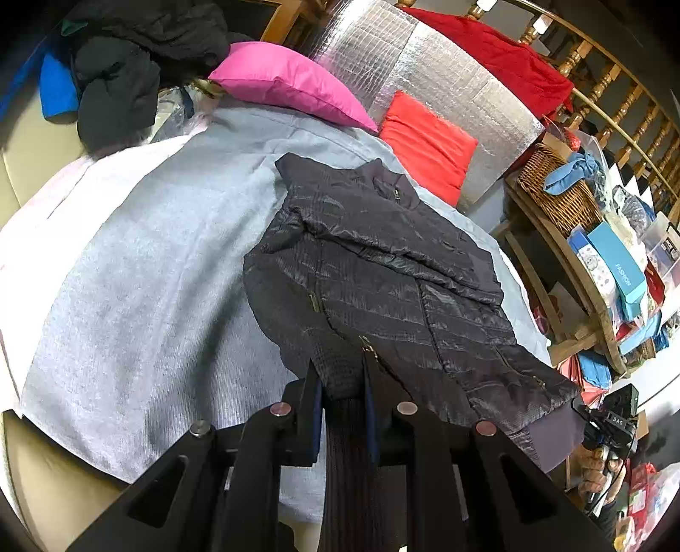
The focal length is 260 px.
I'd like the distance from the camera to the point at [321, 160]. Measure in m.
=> 0.503 m from the camera.
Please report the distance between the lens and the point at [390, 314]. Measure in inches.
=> 13.0 in, roughly.
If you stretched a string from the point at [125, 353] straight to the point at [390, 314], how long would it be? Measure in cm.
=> approx 30.3 cm
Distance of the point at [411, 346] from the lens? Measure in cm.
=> Looks like 31.1 cm.
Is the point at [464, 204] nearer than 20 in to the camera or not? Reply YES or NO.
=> NO
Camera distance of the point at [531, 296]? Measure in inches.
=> The camera is 36.5 in from the point at [531, 296].
